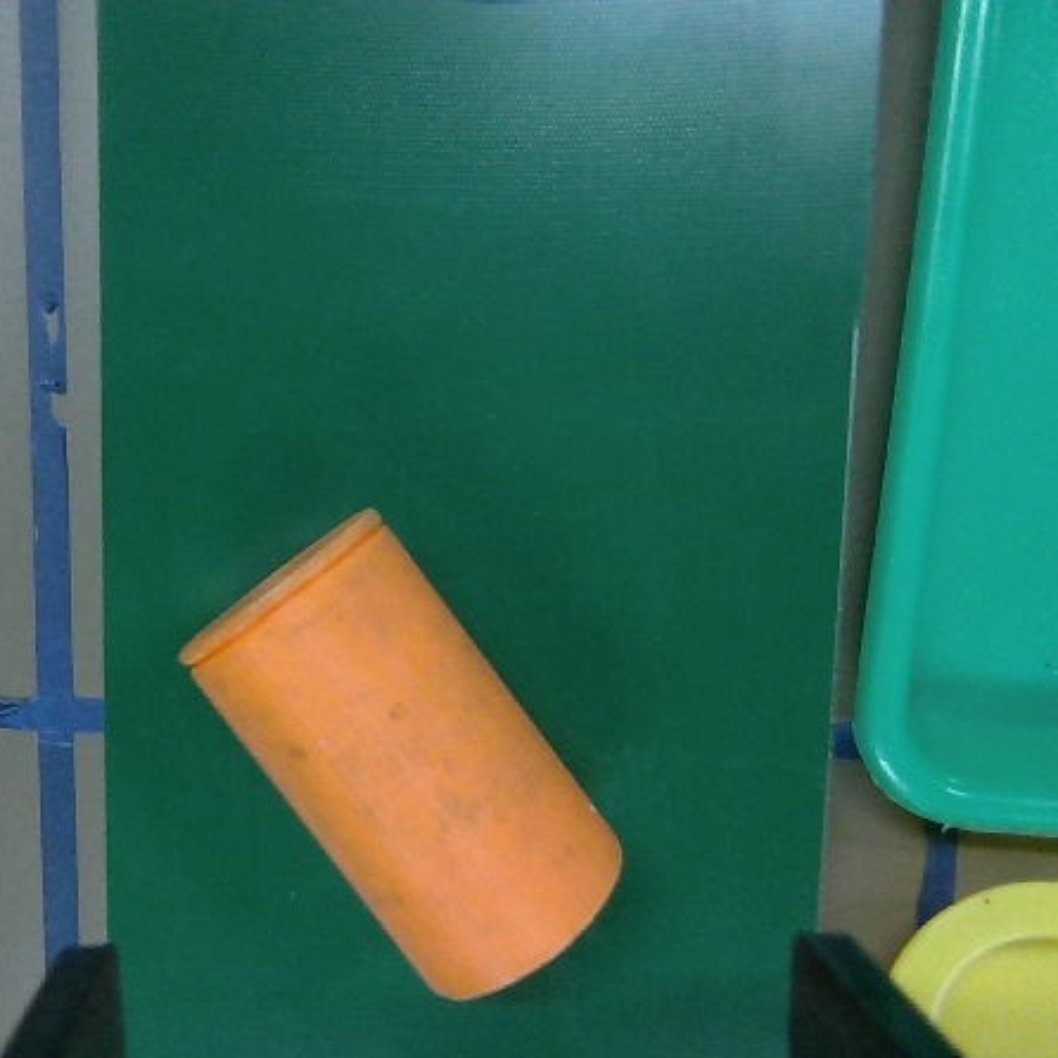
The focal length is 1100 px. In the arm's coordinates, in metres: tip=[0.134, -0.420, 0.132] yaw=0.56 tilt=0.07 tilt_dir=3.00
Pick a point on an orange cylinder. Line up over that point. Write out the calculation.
Orange cylinder: at (411, 760)
Going straight down, the gripper lands at: (445, 889)
Error right in the image ~ -0.005 m
Error up in the image ~ 0.023 m
Image right, in the arm's axes = (cos(yaw), sin(yaw)) = (cos(0.56), sin(0.56)) = (0.847, 0.531)
Image up, in the arm's axes = (-sin(yaw), cos(yaw)) = (-0.531, 0.847)
Move = error right * image right + error up * image up = -0.005 * (0.847, 0.531) + 0.023 * (-0.531, 0.847) = (-0.016, 0.017) m
Target = tip + move = (0.134, -0.420) + (-0.016, 0.017) = (0.118, -0.403) m
Distance to move = sqrt((-0.016)**2 + 0.017**2) = 0.023 m
Lined up before the move (within 0.02 m)? 0.023 >= 0.02, so no
